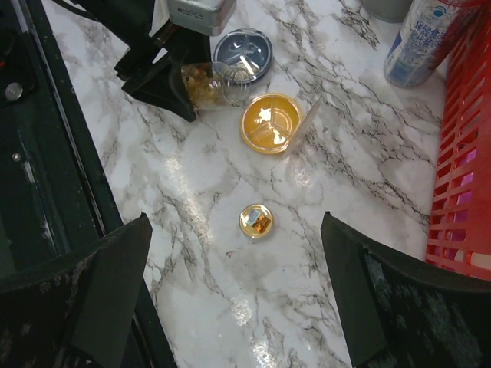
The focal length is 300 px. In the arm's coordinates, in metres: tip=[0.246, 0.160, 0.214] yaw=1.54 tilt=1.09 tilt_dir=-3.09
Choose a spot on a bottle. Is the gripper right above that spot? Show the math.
Bottle: at (435, 24)
Going straight down, the gripper lands at: (271, 240)
Gap right in the picture ~ 0.152 m
Gap up in the picture ~ 0.171 m
Picture right, in the arm's axes = (cos(yaw), sin(yaw)) = (cos(1.54), sin(1.54)) = (0.031, 1.000)
Picture up, in the arm's axes = (-sin(yaw), cos(yaw)) = (-1.000, 0.031)
Move = gap right * picture right + gap up * picture up = 0.152 * (0.031, 1.000) + 0.171 * (-1.000, 0.031) = (-0.166, 0.157) m
Target = tip + move = (0.246, 0.160) + (-0.166, 0.157) = (0.080, 0.317) m
Length of the move = sqrt((-0.166)**2 + 0.157**2) = 0.228 m
Lined up (within 0.02 m)? 0.228 >= 0.02, so no
